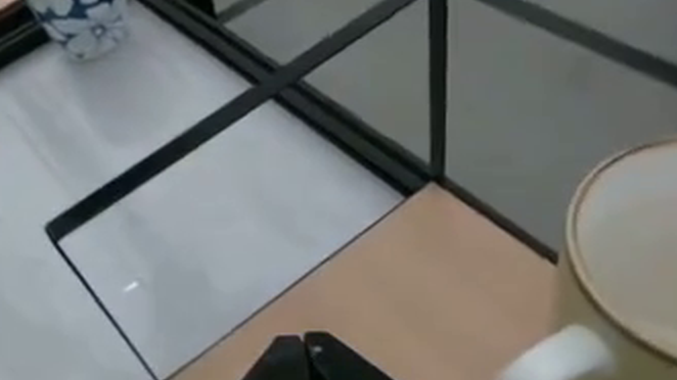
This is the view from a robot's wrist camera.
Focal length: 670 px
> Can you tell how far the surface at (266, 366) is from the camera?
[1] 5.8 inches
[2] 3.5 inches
2
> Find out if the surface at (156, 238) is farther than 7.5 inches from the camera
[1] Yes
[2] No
1
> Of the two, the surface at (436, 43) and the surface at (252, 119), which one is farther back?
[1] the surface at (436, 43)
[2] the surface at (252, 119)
2
